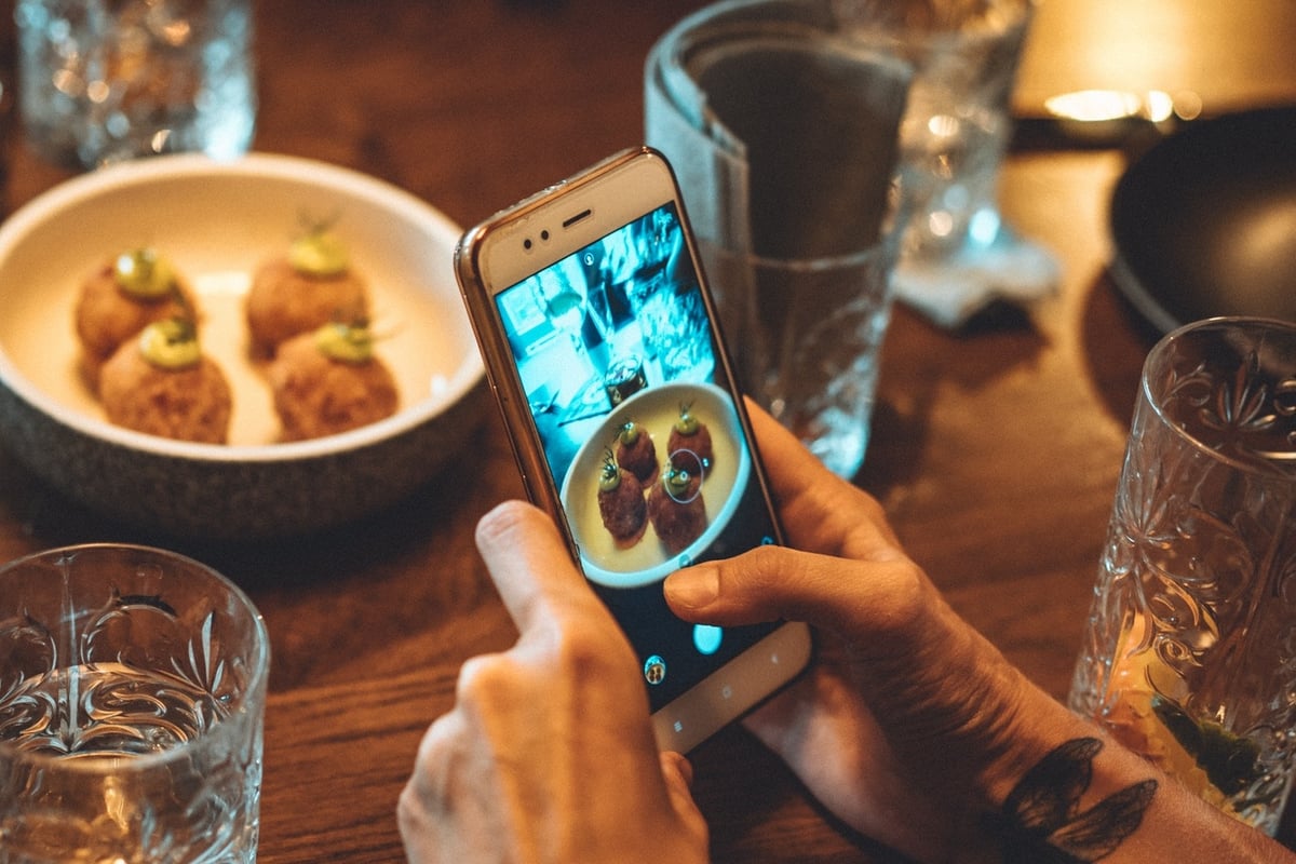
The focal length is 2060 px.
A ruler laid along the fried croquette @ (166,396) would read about 44 millimeters.
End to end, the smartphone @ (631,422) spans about 156 millimeters.
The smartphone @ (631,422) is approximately 64 millimeters in width.
